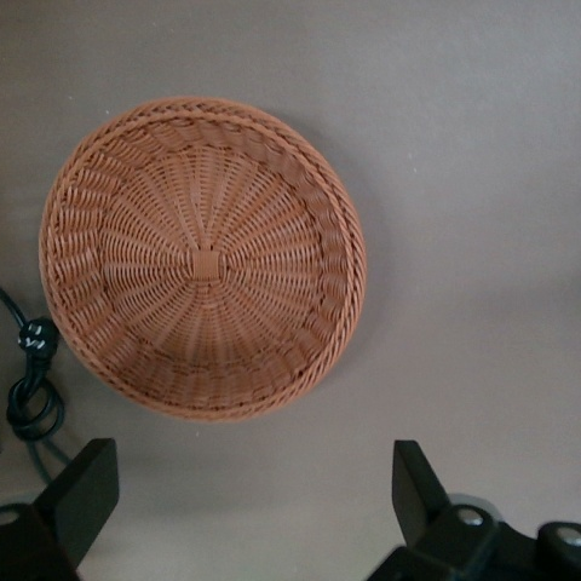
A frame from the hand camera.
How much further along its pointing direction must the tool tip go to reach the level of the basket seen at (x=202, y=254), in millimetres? About 303 millimetres, forward only.
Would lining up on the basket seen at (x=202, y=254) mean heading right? nope
